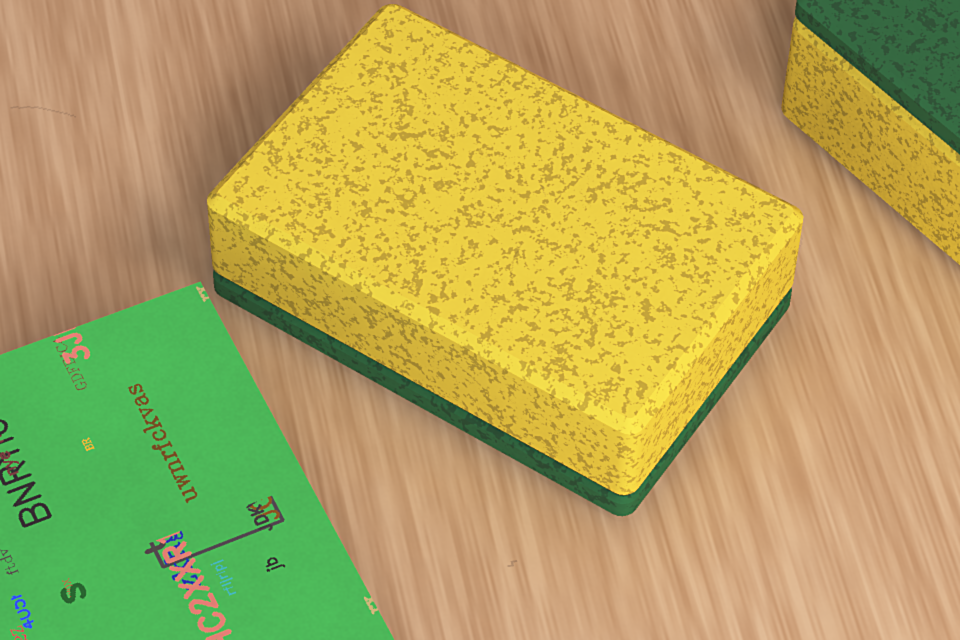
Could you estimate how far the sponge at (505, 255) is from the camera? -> 57.9 cm
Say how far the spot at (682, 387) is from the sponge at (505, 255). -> 4.0 cm
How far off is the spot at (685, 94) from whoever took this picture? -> 64.0 cm
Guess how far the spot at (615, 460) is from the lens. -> 56.6 cm
